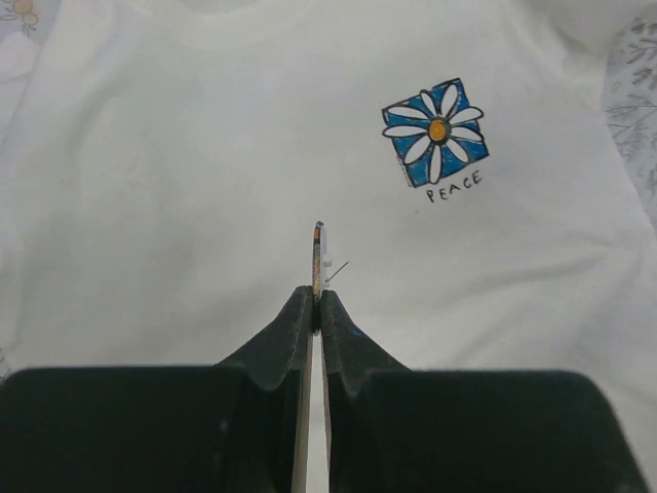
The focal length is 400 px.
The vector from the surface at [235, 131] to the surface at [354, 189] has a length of 9.8 centimetres.
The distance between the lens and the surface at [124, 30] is 28.9 centimetres.
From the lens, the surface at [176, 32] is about 29.5 centimetres away.
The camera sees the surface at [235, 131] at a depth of 29.7 centimetres.
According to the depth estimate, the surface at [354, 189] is 30.7 centimetres from the camera.
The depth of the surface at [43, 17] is 28.1 centimetres.
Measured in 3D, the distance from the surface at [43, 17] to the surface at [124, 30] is 5.4 centimetres.
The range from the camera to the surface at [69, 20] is 28.3 centimetres.
